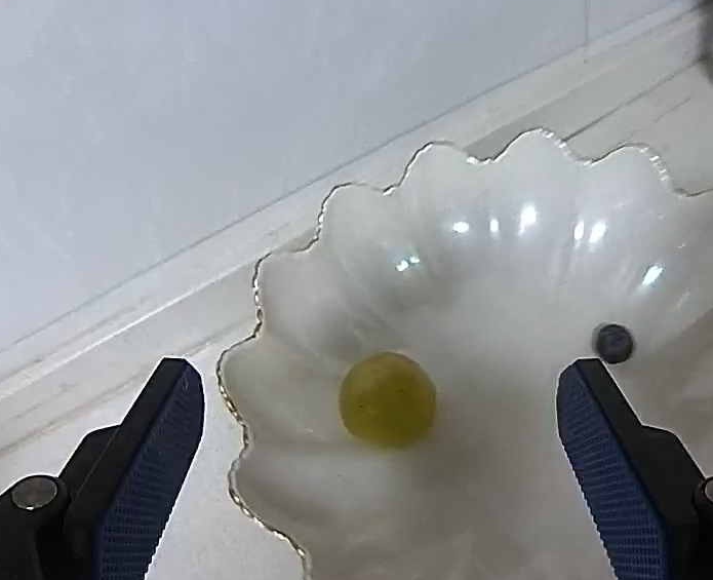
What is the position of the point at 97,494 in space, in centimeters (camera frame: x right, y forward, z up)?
(-3.6, 7.9, -2.9)

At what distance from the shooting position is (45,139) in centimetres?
27.4

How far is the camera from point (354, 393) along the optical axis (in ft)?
0.975

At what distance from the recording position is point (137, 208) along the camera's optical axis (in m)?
0.328

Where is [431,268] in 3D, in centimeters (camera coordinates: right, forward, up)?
(4.3, 36.5, 1.2)

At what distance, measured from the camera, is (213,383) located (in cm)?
37.3

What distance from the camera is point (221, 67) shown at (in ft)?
0.976

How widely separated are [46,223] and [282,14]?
16.5cm

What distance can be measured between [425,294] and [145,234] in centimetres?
16.3

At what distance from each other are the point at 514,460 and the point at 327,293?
133 millimetres

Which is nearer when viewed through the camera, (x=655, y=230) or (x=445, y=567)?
(x=445, y=567)

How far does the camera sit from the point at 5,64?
0.240 metres

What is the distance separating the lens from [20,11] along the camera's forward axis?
22.9cm

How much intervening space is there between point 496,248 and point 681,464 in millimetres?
289

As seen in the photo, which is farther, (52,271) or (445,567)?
(52,271)

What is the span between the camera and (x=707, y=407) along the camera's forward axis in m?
0.280

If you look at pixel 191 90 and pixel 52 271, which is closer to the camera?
pixel 191 90

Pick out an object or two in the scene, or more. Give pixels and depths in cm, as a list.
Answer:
- grape (388, 398): 29.4 cm
